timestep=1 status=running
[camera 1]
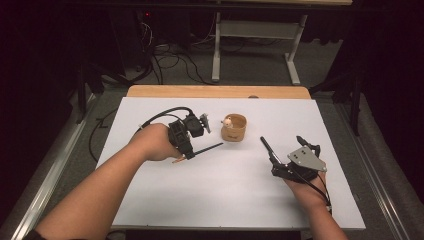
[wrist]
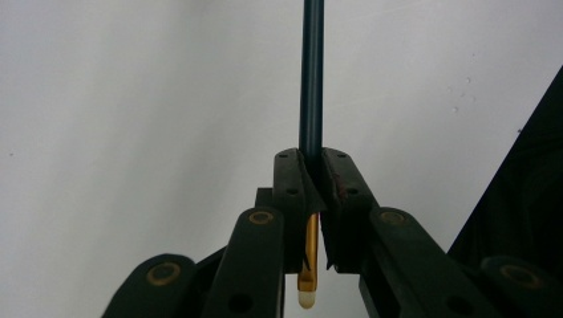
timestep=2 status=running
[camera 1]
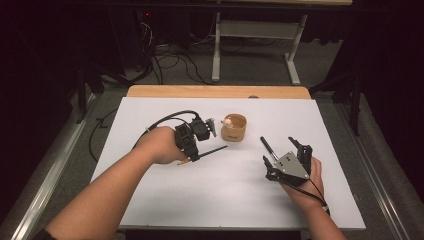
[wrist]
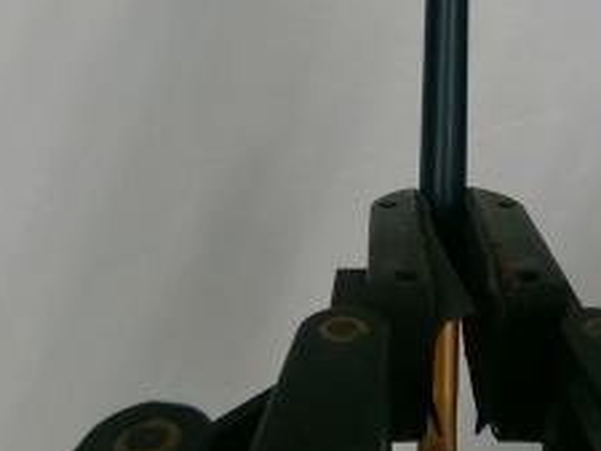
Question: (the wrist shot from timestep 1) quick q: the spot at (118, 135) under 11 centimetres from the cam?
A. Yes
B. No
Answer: B.

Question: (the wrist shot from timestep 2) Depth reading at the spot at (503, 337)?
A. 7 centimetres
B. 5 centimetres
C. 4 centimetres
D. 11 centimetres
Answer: A.

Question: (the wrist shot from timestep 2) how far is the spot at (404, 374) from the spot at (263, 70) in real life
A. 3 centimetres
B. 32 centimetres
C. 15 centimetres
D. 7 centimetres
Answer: C.

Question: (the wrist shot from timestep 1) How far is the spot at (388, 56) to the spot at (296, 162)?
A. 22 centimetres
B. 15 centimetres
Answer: B.

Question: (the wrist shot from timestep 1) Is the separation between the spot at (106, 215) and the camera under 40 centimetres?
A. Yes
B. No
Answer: A.

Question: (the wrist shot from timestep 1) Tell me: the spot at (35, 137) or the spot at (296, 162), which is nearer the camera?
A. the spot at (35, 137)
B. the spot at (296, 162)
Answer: B.

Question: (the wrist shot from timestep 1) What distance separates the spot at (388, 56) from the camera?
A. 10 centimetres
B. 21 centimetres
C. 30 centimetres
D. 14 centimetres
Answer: B.

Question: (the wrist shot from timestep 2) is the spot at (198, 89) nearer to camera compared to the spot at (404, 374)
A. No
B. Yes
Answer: A.

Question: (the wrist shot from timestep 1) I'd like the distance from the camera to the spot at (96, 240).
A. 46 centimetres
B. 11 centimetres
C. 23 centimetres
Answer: C.

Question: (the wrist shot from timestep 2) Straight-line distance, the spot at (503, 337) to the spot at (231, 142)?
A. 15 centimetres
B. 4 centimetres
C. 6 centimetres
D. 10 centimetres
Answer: A.

